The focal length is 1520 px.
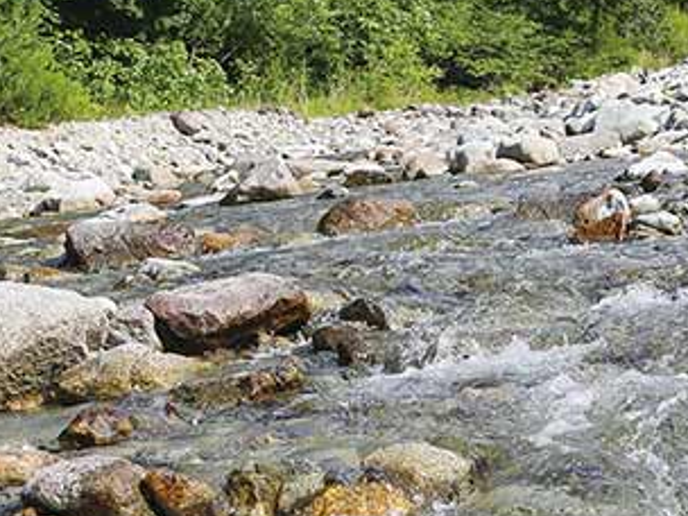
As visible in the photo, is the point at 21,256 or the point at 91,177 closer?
the point at 21,256

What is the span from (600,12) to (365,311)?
2044 cm

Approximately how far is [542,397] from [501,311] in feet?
5.38

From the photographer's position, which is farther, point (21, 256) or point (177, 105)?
point (177, 105)

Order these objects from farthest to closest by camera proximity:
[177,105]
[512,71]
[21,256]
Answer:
[512,71] > [177,105] > [21,256]

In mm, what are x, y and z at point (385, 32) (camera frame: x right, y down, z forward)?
(683, -3602, 24404)

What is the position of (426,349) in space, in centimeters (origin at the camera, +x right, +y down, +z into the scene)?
(41, 45, 753)

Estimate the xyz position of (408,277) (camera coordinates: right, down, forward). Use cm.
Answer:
(40, 12, 937)

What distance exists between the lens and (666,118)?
1562 centimetres

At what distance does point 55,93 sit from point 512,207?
8.39m

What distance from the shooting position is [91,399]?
7299mm

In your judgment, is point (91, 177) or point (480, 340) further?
point (91, 177)

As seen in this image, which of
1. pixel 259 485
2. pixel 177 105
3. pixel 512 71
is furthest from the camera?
pixel 512 71

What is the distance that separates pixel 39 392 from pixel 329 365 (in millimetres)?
1376

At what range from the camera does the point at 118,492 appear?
5392 mm

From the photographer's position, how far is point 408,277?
30.7 feet

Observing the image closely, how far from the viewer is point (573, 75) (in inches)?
1023

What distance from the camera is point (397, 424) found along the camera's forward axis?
6339 millimetres

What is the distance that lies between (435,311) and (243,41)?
14871mm

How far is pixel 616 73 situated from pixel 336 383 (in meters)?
19.8

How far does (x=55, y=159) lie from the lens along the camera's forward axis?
16874 millimetres

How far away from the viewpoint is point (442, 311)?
8.34 metres

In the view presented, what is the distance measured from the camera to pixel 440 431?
619 cm
